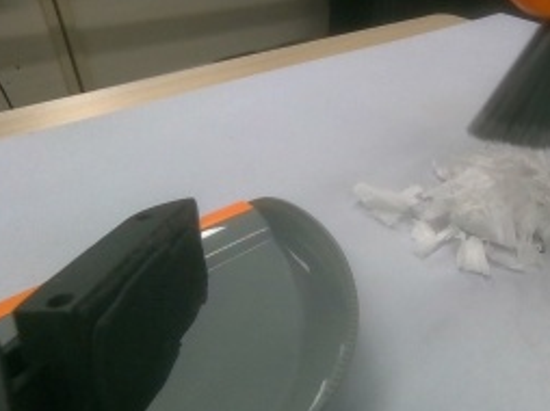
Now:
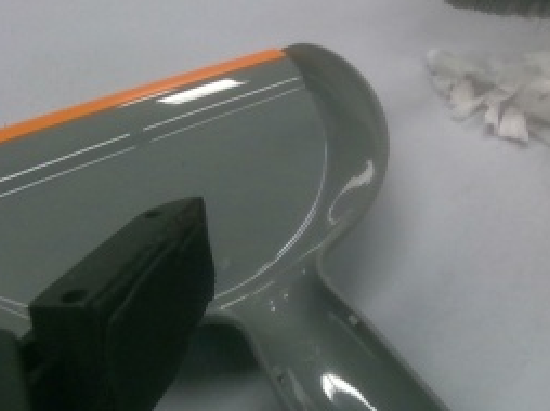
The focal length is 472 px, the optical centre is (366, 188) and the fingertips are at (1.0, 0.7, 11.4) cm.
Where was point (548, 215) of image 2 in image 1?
[519, 348]
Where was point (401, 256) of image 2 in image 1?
out of view
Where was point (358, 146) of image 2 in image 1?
[329, 298]
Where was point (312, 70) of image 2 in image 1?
[279, 221]
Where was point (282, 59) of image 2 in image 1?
[250, 211]
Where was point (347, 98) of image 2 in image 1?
[314, 248]
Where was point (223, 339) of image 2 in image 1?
out of view
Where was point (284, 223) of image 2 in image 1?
[263, 396]
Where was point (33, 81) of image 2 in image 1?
[1, 259]
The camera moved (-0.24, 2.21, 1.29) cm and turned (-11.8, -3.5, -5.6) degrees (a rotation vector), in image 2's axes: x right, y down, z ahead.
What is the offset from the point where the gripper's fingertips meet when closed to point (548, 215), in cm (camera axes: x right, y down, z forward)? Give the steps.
In image 1: (519, 348)
Lens distortion: small
Without the rotation = (519, 348) rotated by (11.8, 3.5, 5.6) degrees = (532, 262)
Shift in y = 262 - 215 = 47 px
Pixels from centre = 262 - 188 = 74 px
Depth = (focal length * move down - pixels from centre * move ahead) / shift = (472 * 2.21 - 74 * 1.29) / 47 = (1043.12 - 95.46) / 47 = 947.66 / 47 = 20.2 cm
Right of the camera = (x - centre x) * depth / focal length = (548 - 366) * 20.2 / 472 = 7.8 cm
Down from the camera = (y - centre y) * depth / focal length = (215 - 188) * 20.2 / 472 = 1.2 cm
Offset = (right, down, depth) - fingertips = (7.8, 1.2, 20.2) - (1.0, 0.7, 11.4) = (6.8, 0.5, 8.8) cm
If I closed now, would that point be between the fingertips? no
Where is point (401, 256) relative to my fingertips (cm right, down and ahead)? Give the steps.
In image 1: out of view, so can't triangulate
Estimated depth ~ 17.7 cm
Right of the camera = (x - centre x) * depth / focal length = (401 - 366) * 17.7 / 472 = 1.3 cm
Down from the camera = (y - centre y) * depth / focal length = (256 - 188) * 17.7 / 472 = 2.5 cm
Offset = (right, down, depth) - fingertips = (1.3, 2.5, 17.7) - (1.0, 0.7, 11.4) = (0.3, 1.8, 6.3) cm
If I closed now, would that point be between the fingertips? no
